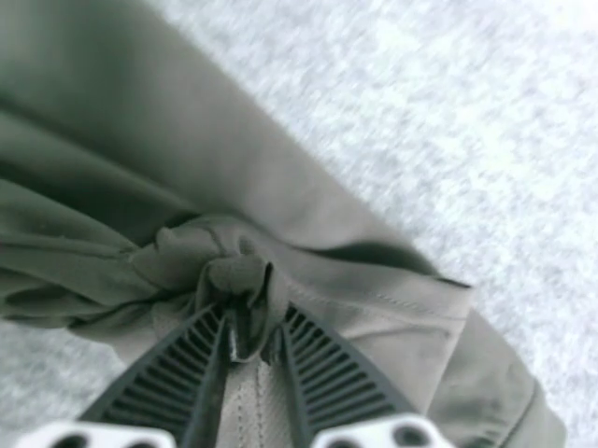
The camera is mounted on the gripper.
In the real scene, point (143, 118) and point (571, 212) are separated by 19.9 centimetres, point to point.
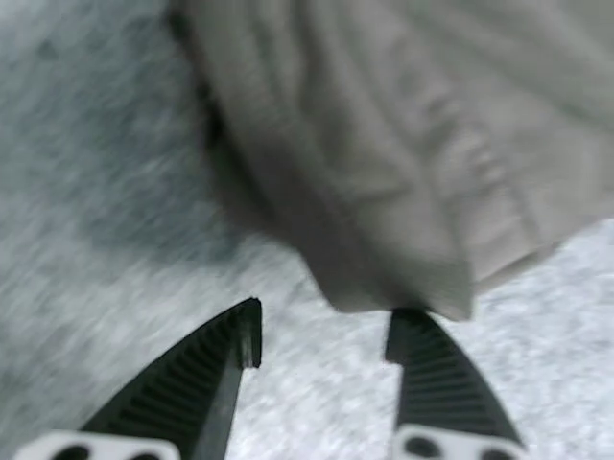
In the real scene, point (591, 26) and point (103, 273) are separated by 18.9 centimetres, point to point.
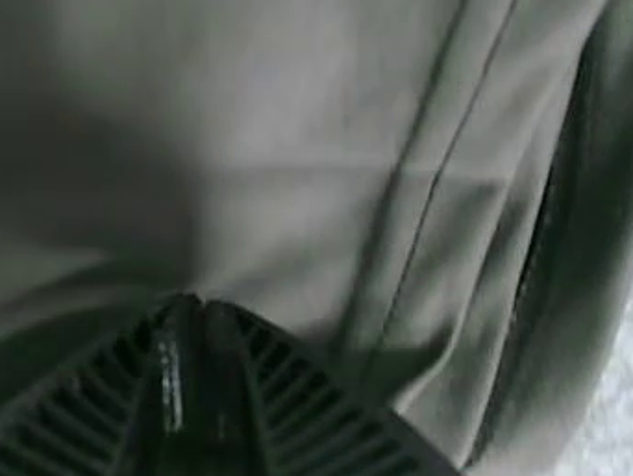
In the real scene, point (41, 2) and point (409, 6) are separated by 6.1 centimetres, point to point.
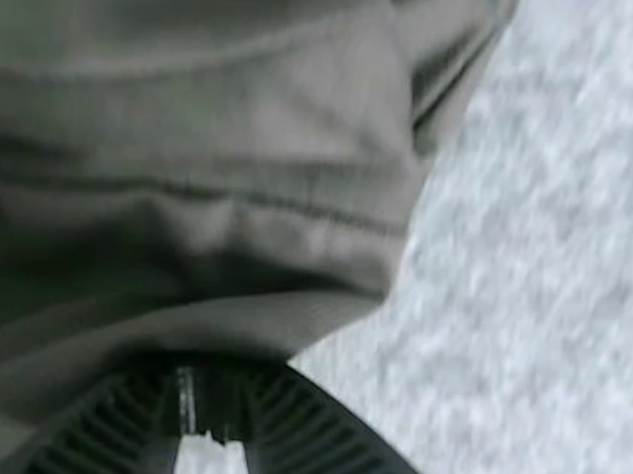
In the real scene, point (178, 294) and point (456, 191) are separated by 5.9 centimetres, point to point.
